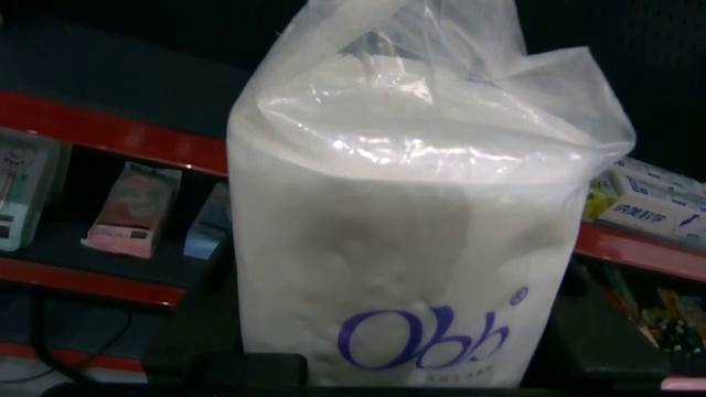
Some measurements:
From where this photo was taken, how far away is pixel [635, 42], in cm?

58.2 cm.

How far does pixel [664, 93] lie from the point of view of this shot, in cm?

64.1 cm.

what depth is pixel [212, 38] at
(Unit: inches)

19.4 in.

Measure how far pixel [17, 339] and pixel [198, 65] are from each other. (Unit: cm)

89.1 cm.

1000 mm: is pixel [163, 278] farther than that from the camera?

No.

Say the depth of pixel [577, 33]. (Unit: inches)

22.7 in.

